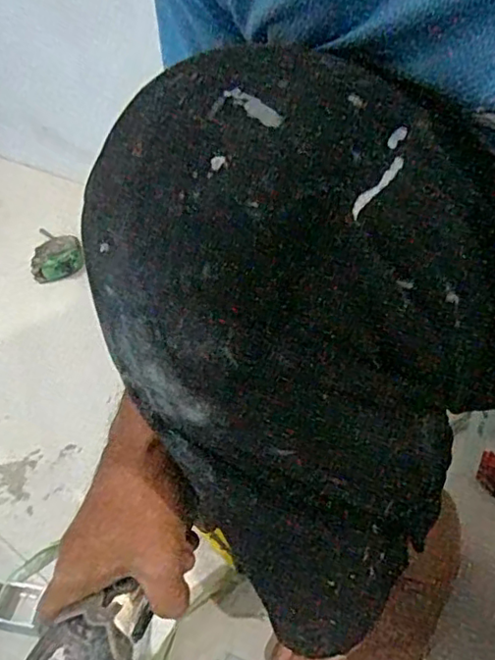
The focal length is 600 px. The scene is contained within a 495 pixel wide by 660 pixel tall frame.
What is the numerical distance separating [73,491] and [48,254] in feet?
1.522

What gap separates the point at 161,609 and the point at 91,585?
48mm

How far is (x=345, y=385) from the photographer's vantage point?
0.365m

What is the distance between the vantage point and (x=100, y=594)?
1.279 feet

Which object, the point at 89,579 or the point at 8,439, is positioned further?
the point at 8,439

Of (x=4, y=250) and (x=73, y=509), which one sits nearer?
(x=73, y=509)

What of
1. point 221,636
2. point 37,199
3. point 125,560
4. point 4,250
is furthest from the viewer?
point 37,199

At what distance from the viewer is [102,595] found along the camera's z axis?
389 mm

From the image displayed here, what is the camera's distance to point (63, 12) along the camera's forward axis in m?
1.149

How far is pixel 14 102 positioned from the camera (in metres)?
1.290

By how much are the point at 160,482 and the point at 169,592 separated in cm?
6.9

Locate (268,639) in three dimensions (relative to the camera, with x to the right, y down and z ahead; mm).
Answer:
(18, 261, 505)

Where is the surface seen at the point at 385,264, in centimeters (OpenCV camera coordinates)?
(8.1, -3.9, 35.8)

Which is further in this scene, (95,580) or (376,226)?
(95,580)

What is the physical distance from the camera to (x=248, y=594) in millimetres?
537

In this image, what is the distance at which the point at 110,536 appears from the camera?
0.382 metres

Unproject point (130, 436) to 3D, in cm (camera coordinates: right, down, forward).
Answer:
(-7.9, 7.2, 40.3)

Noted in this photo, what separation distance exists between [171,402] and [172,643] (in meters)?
0.374

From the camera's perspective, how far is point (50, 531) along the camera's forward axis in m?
0.605

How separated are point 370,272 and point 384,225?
0.028 meters

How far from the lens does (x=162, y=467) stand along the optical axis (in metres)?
0.387

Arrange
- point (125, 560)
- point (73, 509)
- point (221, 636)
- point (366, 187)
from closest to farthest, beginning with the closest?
point (366, 187) < point (125, 560) < point (221, 636) < point (73, 509)

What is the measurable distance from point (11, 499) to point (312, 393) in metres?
0.426
